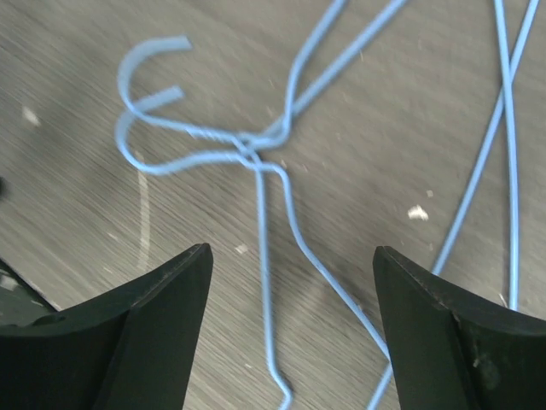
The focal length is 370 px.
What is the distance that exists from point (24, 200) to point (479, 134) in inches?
12.14

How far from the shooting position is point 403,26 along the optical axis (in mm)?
206

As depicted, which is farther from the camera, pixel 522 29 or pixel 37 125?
pixel 37 125

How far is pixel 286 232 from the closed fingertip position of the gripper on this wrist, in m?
0.073

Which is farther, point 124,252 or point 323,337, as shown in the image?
point 124,252

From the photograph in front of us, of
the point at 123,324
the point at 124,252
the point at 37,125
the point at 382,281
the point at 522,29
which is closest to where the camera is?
the point at 123,324

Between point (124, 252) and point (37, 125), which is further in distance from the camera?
point (37, 125)

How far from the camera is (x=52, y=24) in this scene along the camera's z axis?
0.916 ft

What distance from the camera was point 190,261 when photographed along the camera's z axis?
0.122 metres

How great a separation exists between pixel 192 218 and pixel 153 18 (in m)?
0.138

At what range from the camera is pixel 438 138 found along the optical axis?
0.651 feet

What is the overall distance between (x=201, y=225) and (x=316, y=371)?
4.46 inches

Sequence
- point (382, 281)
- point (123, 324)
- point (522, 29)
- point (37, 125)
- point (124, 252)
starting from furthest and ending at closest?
point (37, 125) > point (124, 252) > point (522, 29) > point (382, 281) > point (123, 324)

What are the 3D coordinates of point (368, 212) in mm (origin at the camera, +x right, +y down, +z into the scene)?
(55, 4, 208)

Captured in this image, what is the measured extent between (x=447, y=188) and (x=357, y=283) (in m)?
0.072

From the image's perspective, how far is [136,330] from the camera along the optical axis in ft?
0.269

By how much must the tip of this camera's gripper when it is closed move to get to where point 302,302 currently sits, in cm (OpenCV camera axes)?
(1.1, 3.8, 6.8)

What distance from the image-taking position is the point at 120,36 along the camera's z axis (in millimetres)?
262

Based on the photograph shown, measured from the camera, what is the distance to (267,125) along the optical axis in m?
0.228

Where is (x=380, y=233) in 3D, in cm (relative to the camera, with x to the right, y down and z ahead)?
(6.1, 1.6, 20.6)

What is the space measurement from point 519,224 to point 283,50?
167 mm

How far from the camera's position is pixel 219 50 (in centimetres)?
23.9

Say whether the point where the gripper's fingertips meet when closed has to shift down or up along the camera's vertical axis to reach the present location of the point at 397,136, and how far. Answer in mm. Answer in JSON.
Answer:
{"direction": "up", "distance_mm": 59}

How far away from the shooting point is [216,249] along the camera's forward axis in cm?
23.4

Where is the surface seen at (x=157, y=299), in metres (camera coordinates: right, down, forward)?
(-0.029, 0.024, 0.095)

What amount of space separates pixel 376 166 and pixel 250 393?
0.155 metres

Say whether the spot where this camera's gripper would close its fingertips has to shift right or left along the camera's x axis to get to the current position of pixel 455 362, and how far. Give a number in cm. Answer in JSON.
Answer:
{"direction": "right", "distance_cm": 2.9}
